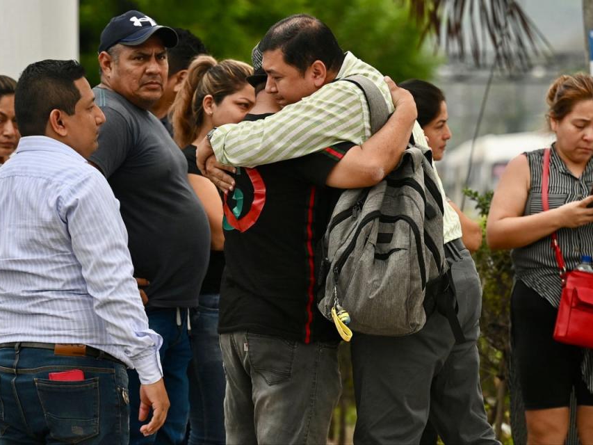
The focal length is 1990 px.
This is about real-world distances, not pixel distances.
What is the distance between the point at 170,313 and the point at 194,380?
0.87m

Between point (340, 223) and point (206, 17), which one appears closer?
point (340, 223)

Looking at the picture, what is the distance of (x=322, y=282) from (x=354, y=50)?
31093mm

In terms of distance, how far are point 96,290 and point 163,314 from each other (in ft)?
8.04

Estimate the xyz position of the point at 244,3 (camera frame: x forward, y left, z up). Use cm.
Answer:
(3391, 89, 372)

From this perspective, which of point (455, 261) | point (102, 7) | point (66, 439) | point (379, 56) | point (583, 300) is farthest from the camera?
point (379, 56)

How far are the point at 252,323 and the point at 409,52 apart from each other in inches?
1282

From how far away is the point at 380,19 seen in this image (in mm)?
38056

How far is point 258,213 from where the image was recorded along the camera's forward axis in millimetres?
6934

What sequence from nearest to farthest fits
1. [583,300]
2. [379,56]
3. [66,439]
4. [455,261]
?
[66,439] < [455,261] < [583,300] < [379,56]

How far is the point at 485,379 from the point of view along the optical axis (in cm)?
1278

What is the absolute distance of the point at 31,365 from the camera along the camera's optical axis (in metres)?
6.38

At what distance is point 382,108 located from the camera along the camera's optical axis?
6858 millimetres

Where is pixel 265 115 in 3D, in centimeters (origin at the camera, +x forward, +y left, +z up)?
(712, 11, 38)

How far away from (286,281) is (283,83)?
0.70 metres

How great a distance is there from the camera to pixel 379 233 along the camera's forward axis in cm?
662

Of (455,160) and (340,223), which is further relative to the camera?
(455,160)

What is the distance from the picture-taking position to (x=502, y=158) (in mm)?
58914

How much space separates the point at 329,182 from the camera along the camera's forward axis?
22.0 feet

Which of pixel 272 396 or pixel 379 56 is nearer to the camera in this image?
pixel 272 396

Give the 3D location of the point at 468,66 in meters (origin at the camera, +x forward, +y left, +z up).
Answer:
(58.11, -5.03, 4.56)

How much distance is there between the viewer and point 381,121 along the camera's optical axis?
6.85 metres

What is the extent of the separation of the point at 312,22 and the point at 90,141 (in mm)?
891
